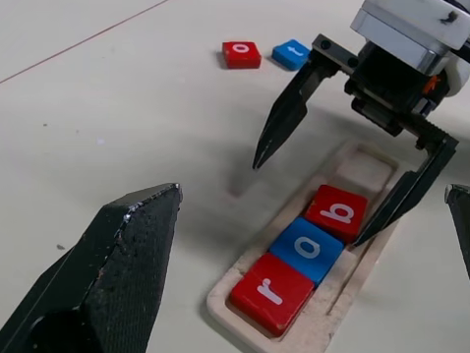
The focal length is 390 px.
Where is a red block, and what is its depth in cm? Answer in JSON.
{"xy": [273, 291], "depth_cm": 20.1}
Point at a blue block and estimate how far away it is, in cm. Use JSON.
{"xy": [309, 249], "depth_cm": 22.4}
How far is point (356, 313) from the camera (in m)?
0.206
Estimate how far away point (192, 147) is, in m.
0.277
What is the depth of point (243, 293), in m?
0.197
